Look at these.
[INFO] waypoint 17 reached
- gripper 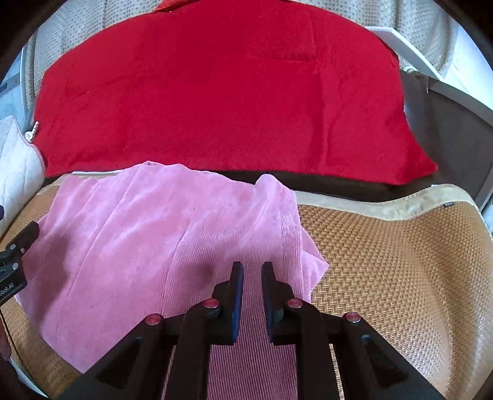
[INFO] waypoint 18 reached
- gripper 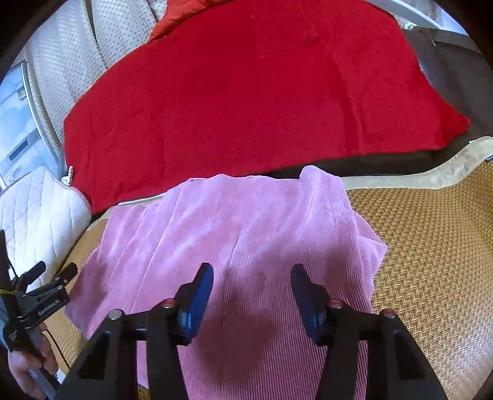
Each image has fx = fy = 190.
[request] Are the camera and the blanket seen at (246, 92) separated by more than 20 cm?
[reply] Yep.
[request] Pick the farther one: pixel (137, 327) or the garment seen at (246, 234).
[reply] garment seen at (246, 234)
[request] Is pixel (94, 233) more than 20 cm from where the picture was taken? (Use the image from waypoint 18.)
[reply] Yep.
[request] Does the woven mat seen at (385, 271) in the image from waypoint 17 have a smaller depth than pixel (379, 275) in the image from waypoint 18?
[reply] Nope.
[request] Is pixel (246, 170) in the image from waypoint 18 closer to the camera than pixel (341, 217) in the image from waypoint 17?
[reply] Nope.
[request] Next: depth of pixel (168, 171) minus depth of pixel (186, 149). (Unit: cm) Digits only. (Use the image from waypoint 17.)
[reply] -10.9
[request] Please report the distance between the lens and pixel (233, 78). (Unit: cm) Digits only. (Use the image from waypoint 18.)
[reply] 33.2
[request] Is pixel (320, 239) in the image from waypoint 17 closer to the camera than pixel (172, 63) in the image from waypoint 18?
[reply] Yep.
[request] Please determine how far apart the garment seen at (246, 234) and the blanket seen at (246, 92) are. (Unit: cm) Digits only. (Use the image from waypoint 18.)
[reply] 30.7
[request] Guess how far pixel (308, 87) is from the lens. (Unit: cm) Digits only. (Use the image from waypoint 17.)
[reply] 31.6
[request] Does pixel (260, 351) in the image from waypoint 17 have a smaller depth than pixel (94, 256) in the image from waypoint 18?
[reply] Yep.
